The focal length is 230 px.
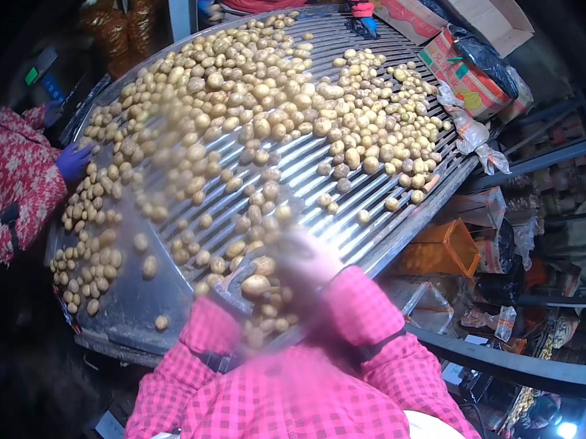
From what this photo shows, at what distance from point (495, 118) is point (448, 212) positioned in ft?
2.599

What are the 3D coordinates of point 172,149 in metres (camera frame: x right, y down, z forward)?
(-0.314, -0.187, 0.510)

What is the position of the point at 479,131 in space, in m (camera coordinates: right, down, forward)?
(0.736, -0.392, 0.631)

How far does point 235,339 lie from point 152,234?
1.087ft

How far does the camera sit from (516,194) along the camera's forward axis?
1529 mm

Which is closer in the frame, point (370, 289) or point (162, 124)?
point (370, 289)

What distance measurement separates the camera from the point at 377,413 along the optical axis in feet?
0.452

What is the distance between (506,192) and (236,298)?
2771 mm

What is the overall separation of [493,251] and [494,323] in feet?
1.772

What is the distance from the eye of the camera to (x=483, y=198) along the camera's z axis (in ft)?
3.645

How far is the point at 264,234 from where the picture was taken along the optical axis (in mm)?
514

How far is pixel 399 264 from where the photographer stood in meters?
1.311

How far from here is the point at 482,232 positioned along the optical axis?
1281mm

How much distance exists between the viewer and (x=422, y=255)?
125.7 cm

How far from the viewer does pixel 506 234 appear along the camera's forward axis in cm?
109.9

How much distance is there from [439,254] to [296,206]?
115.5 cm

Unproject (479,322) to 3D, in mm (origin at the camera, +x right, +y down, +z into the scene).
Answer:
(1474, 790, 1192)

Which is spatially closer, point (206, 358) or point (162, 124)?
point (206, 358)

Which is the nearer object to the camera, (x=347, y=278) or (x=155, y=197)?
(x=347, y=278)

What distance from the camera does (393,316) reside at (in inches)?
12.90

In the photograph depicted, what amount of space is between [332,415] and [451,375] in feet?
4.750
